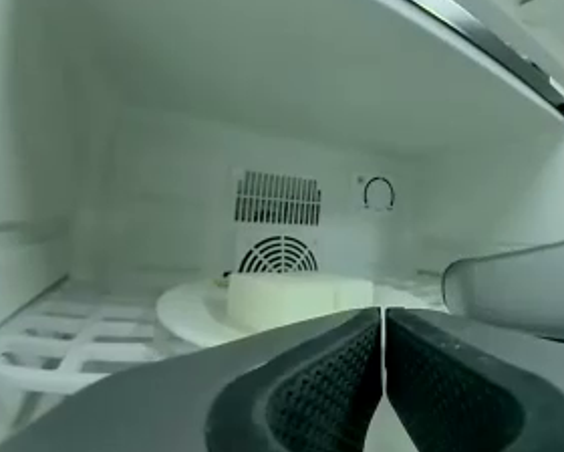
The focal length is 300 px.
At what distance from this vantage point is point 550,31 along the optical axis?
6.879 feet

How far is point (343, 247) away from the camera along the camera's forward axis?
354mm

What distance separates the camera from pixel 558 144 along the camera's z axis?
0.214 metres

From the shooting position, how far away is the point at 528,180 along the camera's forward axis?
23.6 centimetres

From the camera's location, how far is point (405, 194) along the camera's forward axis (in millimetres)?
354

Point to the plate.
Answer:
(190, 311)

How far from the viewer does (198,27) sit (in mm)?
161

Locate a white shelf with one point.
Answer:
(17, 352)
